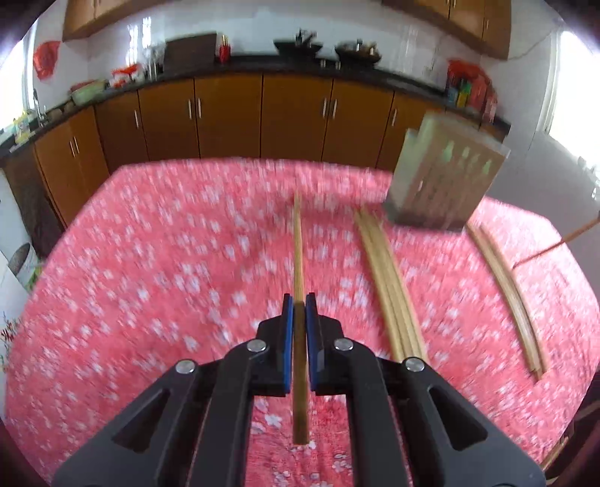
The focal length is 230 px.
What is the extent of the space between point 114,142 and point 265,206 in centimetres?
154.7

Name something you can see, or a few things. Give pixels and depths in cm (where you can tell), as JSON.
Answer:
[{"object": "perforated pale utensil holder", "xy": [444, 175], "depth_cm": 21.4}, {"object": "red floral tablecloth", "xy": [149, 262], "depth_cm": 19.1}, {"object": "light wooden chopstick", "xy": [297, 239]}]

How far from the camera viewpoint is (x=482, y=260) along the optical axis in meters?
0.244

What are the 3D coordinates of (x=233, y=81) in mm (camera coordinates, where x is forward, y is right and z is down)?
(953, -343, -860)

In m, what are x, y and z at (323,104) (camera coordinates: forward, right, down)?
(1.103, 0.136, -0.777)

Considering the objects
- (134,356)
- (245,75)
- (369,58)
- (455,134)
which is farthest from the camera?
(369,58)

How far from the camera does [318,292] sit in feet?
0.629

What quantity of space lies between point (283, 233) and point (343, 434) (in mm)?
191

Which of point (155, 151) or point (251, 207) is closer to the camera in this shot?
point (251, 207)

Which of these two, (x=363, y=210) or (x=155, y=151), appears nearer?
(x=363, y=210)

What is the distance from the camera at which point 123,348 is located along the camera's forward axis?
0.128m

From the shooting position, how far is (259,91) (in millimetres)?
1020

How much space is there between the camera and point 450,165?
0.201m

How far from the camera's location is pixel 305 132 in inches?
48.17

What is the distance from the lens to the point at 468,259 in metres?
0.241

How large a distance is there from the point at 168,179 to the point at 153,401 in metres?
0.323

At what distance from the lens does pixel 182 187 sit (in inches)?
11.12

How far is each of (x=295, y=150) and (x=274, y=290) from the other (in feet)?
4.161
